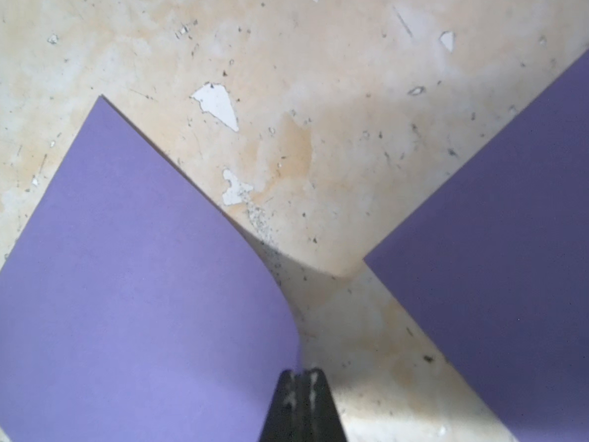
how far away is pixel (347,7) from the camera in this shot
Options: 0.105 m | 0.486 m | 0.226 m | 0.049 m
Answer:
0.105 m
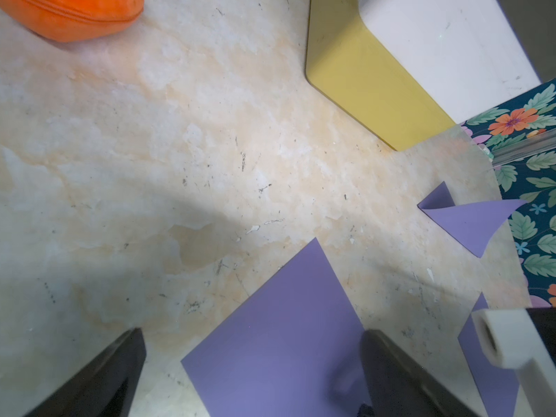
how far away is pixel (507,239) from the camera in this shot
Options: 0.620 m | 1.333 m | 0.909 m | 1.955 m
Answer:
0.620 m
